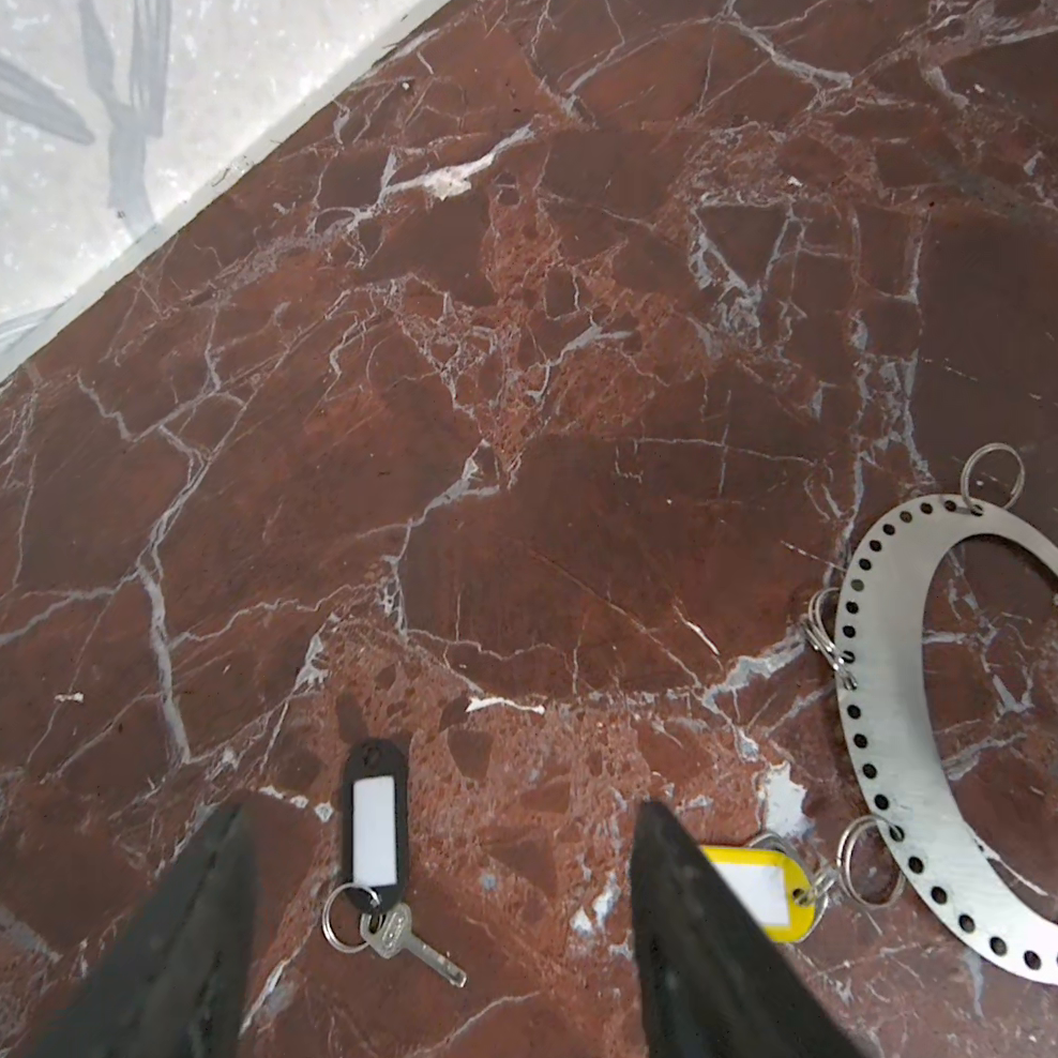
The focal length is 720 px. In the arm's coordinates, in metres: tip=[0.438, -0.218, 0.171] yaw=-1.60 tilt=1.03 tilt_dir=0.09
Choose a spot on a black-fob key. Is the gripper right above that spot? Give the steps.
Black-fob key: at (377, 828)
Going straight down, the gripper lands at: (528, 887)
Error right in the picture ≈ -0.049 m
Error up in the picture ≈ 0.017 m
Picture right, in the arm's axes = (cos(yaw), sin(yaw)) = (cos(-1.60), sin(-1.60)) = (-0.029, -1.000)
Picture up, in the arm's axes = (-sin(yaw), cos(yaw)) = (1.000, -0.029)
Move = error right × picture right + error up × picture up = -0.049 × (-0.029, -1.000) + 0.017 × (1.000, -0.029) = (0.018, 0.049) m
Goal = tip + move = (0.438, -0.218) + (0.018, 0.049) = (0.456, -0.169) m
Distance to move = √(0.018² + 0.049²) = 0.052 m
Lined up (within 0.02 m)? 0.052 ≥ 0.02, so no
